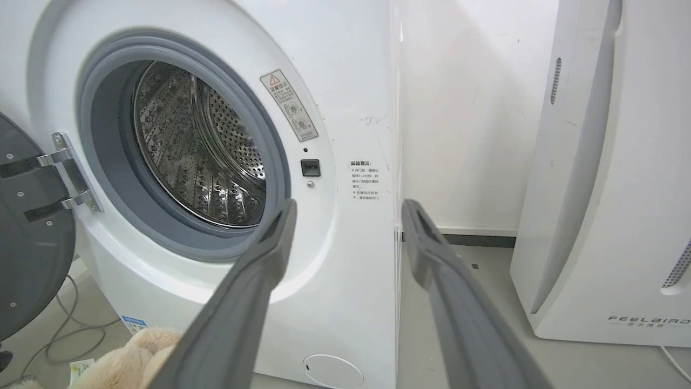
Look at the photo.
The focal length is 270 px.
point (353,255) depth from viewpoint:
0.342 m.
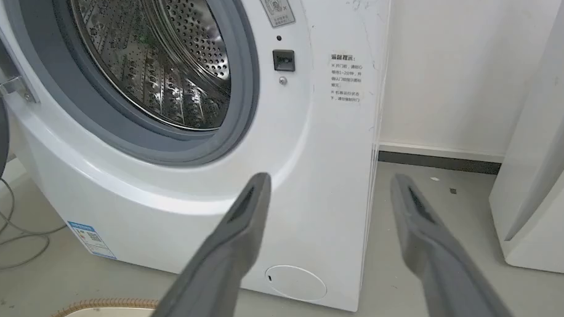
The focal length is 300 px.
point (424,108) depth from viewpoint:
0.798 m.
